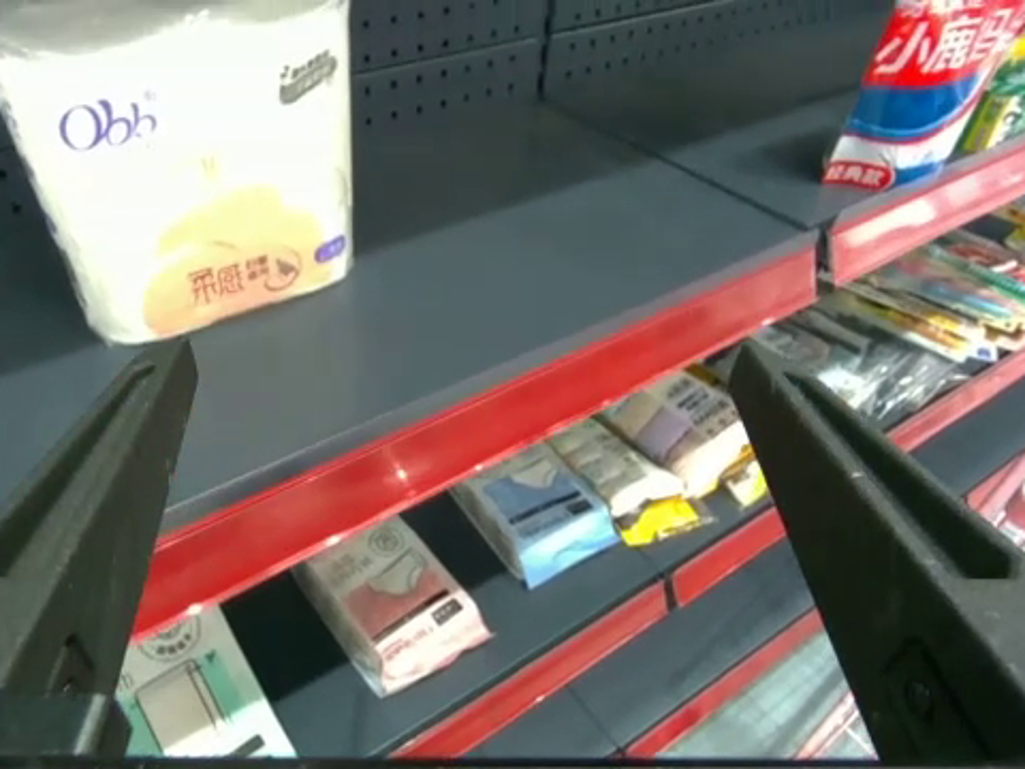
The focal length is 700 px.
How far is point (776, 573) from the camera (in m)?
1.19
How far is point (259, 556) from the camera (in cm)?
33.4
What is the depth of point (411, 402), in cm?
35.7
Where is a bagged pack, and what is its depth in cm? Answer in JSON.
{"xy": [171, 97], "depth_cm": 31.9}
